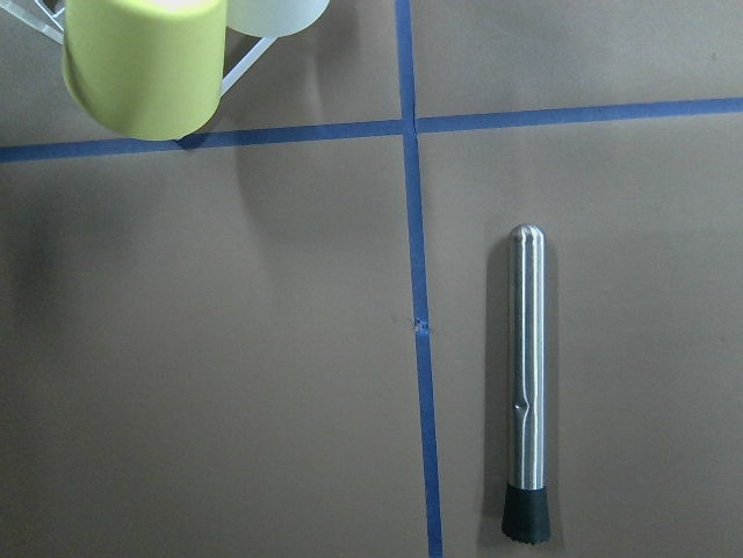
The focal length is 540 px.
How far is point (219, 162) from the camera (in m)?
0.36
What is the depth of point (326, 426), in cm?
37.2
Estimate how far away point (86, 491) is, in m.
0.37
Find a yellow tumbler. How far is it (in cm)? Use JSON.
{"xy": [143, 63], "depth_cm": 22.6}
